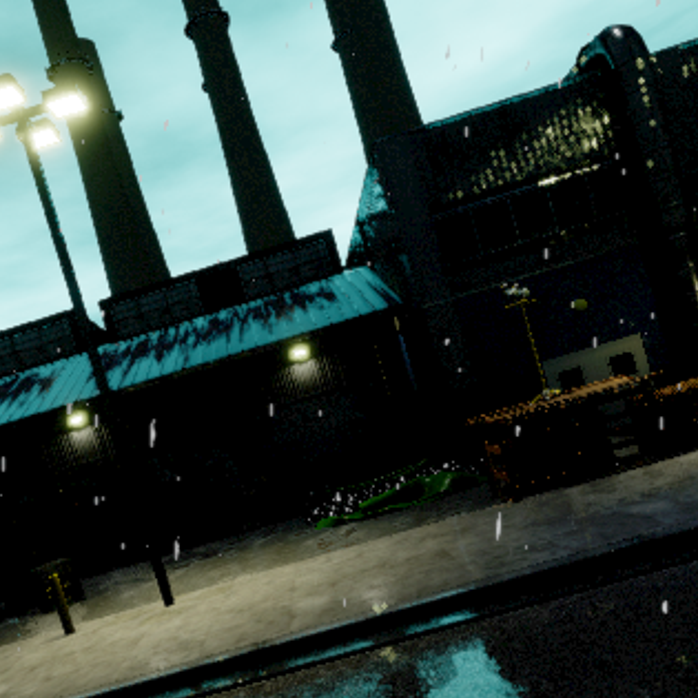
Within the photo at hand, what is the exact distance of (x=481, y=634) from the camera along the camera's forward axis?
7.87 metres

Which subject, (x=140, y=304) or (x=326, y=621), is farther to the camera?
(x=140, y=304)

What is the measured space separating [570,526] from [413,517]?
5.91 metres

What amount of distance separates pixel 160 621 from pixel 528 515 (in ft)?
22.2

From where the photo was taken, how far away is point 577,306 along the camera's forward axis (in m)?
22.0

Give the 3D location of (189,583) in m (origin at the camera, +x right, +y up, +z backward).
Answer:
(-3.71, -5.48, -15.50)

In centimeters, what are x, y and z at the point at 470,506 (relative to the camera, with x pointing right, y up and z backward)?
(266, -359, -1572)

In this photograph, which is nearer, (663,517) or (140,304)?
(663,517)

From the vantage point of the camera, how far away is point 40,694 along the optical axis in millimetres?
9023

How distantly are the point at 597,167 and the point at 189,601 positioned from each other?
1733 cm

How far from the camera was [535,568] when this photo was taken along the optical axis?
8984 millimetres

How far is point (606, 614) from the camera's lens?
7557 mm

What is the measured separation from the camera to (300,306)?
26.2 meters

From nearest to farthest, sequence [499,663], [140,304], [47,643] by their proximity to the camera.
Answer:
1. [499,663]
2. [47,643]
3. [140,304]

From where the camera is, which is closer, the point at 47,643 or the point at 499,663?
the point at 499,663

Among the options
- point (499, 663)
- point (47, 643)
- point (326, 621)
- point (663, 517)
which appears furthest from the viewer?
point (47, 643)

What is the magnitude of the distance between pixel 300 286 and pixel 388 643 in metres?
23.4

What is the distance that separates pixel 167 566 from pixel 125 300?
51.5 feet

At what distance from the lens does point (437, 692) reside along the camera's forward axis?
21.6 feet

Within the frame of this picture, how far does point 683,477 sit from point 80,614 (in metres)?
12.8

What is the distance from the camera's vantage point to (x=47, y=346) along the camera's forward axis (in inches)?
1237

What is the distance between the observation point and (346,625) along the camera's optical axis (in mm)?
8632

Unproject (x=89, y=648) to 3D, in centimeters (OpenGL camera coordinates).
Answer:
(-443, -511, -1108)
